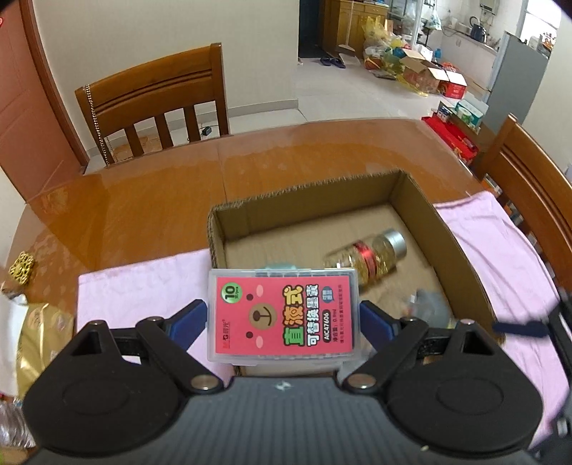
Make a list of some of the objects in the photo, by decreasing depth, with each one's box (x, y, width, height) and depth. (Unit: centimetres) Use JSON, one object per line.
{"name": "cardboard box", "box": [439, 71, 28, 28], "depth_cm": 233.8}
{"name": "cardboard box", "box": [401, 54, 47, 39], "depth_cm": 222.1}
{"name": "cardboard box", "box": [455, 92, 33, 37], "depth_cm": 132.2}
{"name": "red cardboard box", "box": [421, 113, 57, 53], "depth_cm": 132.1}
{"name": "wooden chair", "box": [75, 43, 155, 122], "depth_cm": 49.8}
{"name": "cardboard box", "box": [208, 170, 286, 164], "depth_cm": 33.8}
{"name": "pink cloth", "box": [77, 249, 156, 135], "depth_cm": 28.9}
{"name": "clear plastic bottle", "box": [324, 229, 83, 57], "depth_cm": 26.1}

